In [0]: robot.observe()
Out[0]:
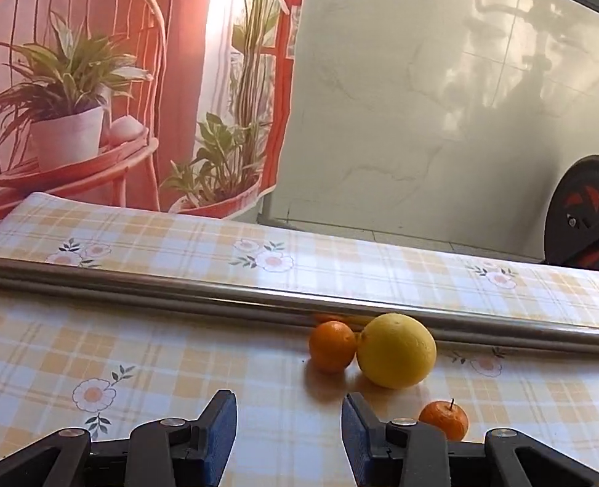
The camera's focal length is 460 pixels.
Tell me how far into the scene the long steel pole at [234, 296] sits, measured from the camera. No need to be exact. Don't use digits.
thirty-seven centimetres

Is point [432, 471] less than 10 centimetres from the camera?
yes

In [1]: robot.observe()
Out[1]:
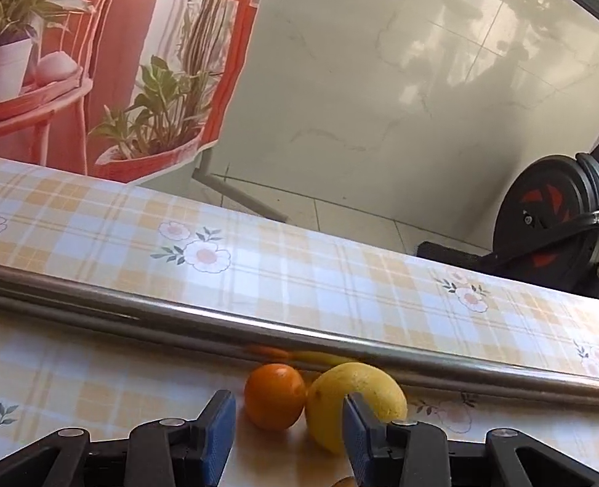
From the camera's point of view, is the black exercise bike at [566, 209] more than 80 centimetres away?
yes

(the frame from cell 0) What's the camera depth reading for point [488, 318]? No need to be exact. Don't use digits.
thirty-nine centimetres

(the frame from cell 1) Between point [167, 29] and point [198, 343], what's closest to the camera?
point [198, 343]

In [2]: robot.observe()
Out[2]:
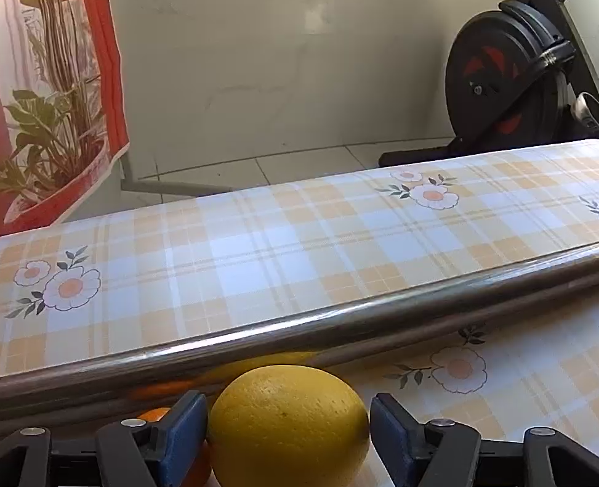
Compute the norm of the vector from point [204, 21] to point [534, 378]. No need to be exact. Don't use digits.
one hundred fifteen centimetres

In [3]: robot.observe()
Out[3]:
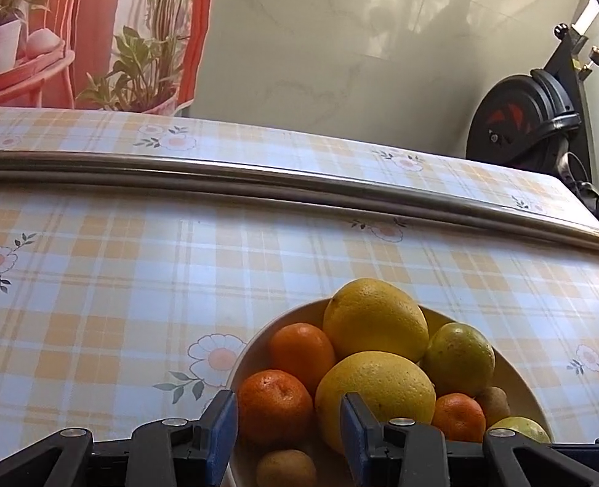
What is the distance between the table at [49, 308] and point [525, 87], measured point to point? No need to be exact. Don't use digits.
one hundred thirty-nine centimetres

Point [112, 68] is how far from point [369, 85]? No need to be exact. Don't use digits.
eighty-eight centimetres

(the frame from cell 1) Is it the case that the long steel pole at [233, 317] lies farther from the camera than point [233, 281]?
no

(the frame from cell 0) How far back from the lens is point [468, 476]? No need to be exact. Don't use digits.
nine centimetres

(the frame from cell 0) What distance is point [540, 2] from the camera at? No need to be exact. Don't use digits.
one hundred twenty centimetres

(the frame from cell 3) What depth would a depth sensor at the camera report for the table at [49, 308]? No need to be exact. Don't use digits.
twenty-six centimetres

